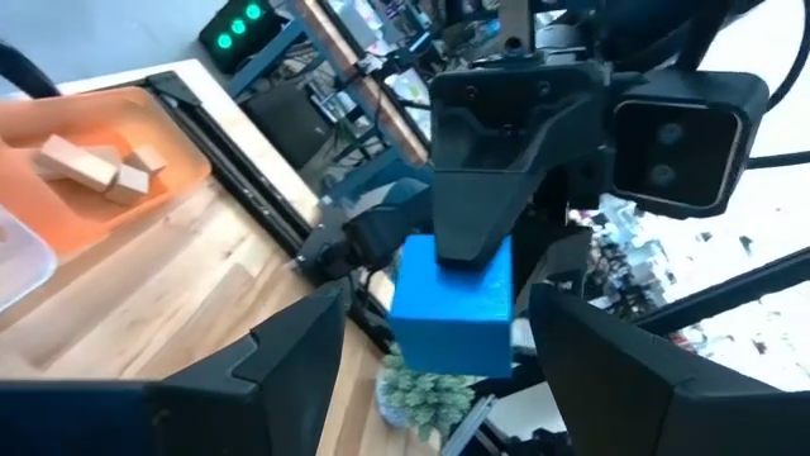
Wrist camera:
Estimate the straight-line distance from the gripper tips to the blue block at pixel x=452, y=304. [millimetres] 5
